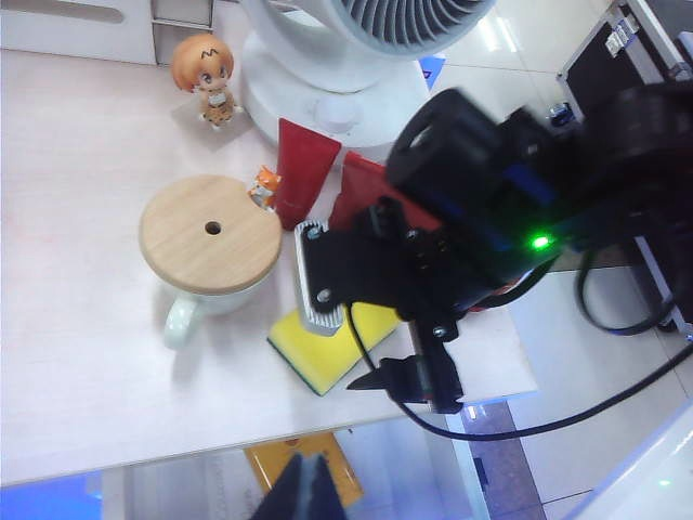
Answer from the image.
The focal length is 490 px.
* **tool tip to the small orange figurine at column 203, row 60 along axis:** 406 mm.
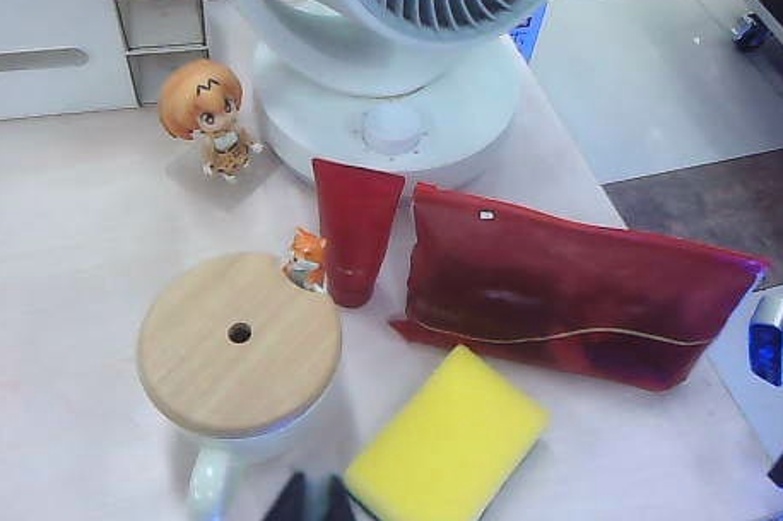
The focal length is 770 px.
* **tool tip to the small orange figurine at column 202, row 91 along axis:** 397 mm.
